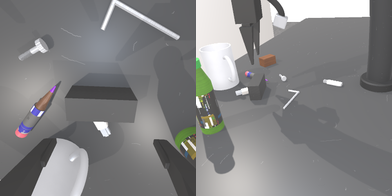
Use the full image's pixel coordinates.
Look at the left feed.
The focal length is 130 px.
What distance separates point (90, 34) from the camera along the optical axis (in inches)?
5.82

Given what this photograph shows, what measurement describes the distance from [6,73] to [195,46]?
0.23m

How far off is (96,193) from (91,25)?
29.8 centimetres

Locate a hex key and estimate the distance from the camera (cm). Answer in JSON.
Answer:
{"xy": [138, 16], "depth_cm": 13.5}

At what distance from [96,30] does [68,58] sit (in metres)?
0.04

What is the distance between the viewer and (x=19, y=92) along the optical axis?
180 millimetres

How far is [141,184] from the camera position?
0.836ft

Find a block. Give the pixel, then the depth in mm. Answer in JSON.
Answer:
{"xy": [101, 104], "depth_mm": 140}

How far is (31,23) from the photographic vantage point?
14.5 cm

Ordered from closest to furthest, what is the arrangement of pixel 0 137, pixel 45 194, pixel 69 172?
pixel 45 194
pixel 69 172
pixel 0 137

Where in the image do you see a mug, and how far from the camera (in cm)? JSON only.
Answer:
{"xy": [64, 171], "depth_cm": 16.7}

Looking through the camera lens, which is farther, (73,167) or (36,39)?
(73,167)

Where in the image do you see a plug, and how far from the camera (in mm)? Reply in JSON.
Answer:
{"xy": [103, 127], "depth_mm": 183}

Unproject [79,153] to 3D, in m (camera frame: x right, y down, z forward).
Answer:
(-0.023, 0.071, 0.170)

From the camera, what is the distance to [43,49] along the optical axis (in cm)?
14.4

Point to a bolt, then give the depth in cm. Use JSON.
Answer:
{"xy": [39, 47], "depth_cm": 14.2}

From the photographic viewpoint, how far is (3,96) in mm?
183

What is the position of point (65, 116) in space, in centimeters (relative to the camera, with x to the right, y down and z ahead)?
(-4.7, 2.7, 19.4)

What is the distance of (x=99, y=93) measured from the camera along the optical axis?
0.15 meters

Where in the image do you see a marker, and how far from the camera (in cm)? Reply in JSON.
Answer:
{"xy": [34, 115], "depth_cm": 17.5}

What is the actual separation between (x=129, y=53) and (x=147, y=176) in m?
0.22

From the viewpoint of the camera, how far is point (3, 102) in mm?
187
